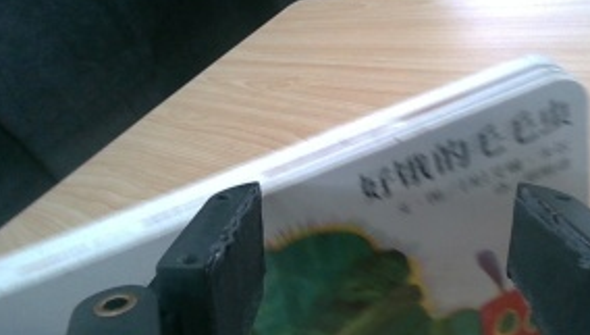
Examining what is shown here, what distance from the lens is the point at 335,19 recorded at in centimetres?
53.4

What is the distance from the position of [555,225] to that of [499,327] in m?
0.084

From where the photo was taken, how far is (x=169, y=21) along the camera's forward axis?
120.4 centimetres

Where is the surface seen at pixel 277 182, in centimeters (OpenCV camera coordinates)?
(-0.4, 0.3, 10.6)

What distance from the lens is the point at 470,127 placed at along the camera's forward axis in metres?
0.115

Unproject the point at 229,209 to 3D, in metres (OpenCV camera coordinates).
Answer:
(-0.012, 0.008, 0.090)

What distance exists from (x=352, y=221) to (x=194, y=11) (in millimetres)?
1221

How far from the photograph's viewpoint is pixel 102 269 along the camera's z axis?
4.53 inches

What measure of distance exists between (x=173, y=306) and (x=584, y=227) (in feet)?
0.230

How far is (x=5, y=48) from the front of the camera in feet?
3.278

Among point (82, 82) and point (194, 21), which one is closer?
point (82, 82)

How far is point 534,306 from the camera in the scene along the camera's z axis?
0.085 m

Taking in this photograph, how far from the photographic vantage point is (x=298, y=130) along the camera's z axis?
37.5 cm

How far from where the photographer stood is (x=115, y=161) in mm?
477

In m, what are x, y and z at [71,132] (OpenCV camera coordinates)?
(-0.509, -0.079, 1.110)

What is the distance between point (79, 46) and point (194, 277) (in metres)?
1.153

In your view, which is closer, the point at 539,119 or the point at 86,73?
the point at 539,119

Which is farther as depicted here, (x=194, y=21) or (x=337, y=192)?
(x=194, y=21)

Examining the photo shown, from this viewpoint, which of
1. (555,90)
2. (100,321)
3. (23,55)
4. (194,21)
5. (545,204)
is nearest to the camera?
(100,321)

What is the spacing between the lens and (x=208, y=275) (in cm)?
6.9

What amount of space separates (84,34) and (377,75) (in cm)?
90.3

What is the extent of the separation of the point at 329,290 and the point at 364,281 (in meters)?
0.011

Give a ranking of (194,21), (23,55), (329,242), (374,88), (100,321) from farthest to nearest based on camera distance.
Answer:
(194,21), (23,55), (374,88), (329,242), (100,321)
